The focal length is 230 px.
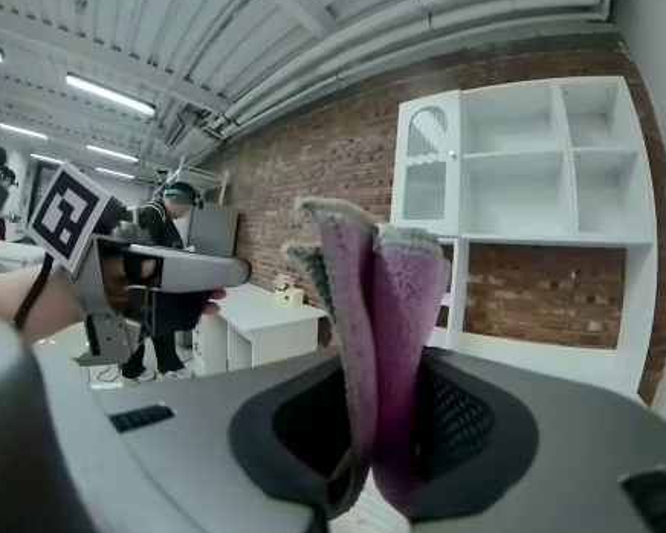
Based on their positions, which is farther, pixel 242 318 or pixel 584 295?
pixel 242 318

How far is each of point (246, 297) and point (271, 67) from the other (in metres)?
2.187

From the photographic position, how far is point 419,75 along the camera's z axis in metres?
1.138

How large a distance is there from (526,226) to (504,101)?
0.574 meters

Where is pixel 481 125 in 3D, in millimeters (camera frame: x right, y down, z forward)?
(711, -687, 840)

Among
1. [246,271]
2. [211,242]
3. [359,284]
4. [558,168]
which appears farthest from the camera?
[211,242]

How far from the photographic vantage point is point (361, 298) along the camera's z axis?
0.080 meters

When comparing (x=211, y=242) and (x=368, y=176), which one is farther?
(x=211, y=242)

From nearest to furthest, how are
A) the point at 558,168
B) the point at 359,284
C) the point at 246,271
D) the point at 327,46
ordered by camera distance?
the point at 359,284 → the point at 246,271 → the point at 558,168 → the point at 327,46

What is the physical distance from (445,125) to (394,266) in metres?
0.991

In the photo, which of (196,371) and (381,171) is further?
(196,371)

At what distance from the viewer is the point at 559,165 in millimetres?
549

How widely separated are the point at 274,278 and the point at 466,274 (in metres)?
1.643

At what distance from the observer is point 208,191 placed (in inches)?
132.37

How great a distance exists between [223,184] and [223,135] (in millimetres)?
657

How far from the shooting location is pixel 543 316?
769 millimetres

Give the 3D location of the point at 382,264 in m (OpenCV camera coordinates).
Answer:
(0.017, 0.000, 0.080)

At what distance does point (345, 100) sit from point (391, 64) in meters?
0.464

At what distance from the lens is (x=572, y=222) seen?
48.3 cm

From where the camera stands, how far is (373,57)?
1.222m

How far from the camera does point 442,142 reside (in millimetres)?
776

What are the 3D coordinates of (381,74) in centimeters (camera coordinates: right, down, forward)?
(29.8, -144.1, 134.6)

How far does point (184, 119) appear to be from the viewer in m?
2.699
